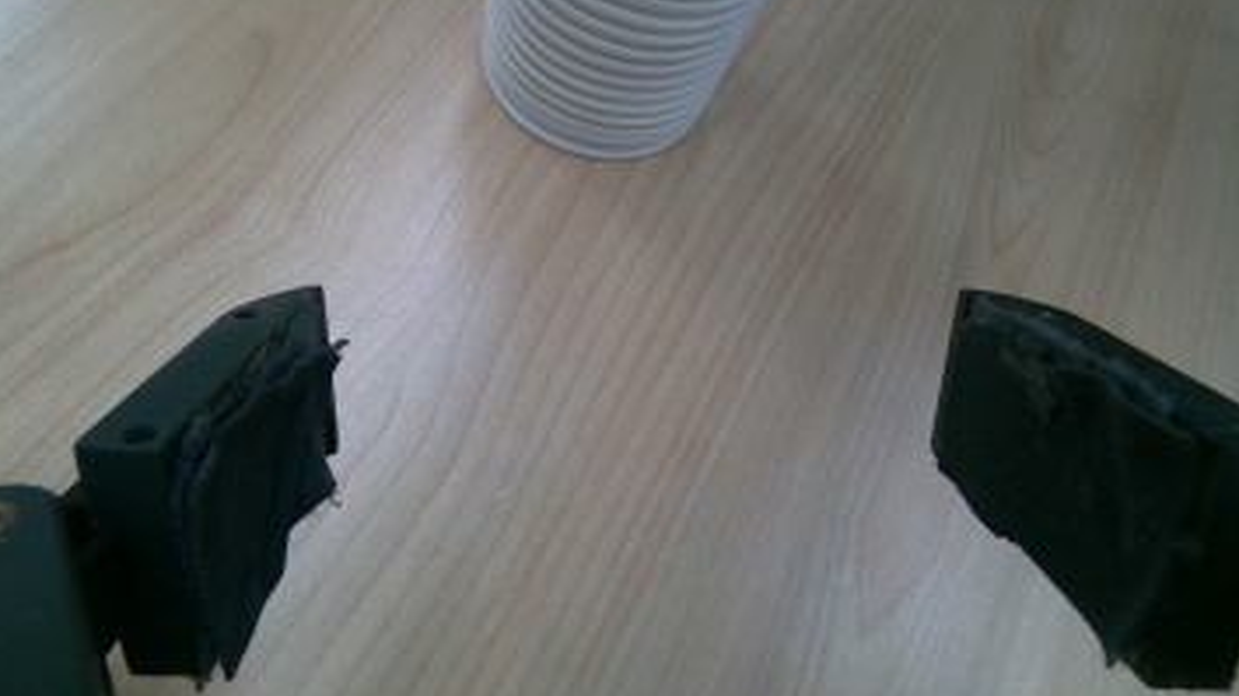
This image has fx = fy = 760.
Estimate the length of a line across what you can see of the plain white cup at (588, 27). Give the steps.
Actual size ≈ 7.2 cm
Edge pixels: (484, 27), (750, 27)
Size in the image = 750 − 484 = 266 px
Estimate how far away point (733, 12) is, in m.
0.18
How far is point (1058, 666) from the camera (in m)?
0.19
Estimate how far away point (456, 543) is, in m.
0.18
